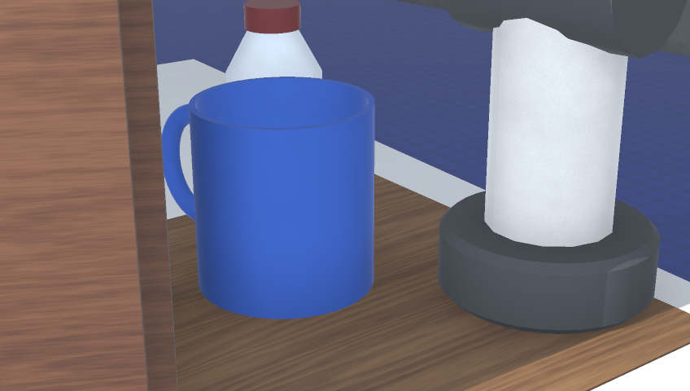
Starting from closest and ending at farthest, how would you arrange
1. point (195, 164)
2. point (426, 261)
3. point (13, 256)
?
point (13, 256) → point (195, 164) → point (426, 261)

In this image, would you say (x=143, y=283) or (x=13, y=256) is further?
(x=143, y=283)

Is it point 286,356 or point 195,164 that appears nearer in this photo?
point 286,356

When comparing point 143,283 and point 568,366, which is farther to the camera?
point 568,366

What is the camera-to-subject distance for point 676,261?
2.069 m

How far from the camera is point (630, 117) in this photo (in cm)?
290.0

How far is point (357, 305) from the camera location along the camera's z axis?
53.3cm

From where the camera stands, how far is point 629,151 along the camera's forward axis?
8.706 feet

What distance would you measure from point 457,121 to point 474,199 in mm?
2327

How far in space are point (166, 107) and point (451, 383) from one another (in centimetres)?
44.0

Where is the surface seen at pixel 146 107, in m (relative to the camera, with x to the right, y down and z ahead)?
(-0.062, -0.027, 0.349)

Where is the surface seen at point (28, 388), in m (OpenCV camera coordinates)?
(-0.102, 0.062, 0.360)

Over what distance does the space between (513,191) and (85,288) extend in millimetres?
225

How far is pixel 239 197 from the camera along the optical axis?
502mm

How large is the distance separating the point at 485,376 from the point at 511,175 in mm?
94

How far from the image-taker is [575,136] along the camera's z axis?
0.491 meters

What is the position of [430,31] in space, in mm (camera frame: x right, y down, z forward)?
(290, -560, 3826)

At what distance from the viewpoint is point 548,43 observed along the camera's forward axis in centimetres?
47.8

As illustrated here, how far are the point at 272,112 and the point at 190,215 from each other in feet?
0.227

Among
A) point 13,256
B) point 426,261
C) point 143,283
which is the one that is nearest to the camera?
point 13,256

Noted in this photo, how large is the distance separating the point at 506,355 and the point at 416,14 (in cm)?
367.3

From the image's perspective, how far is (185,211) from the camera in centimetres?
58.2

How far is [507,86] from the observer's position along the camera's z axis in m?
0.497
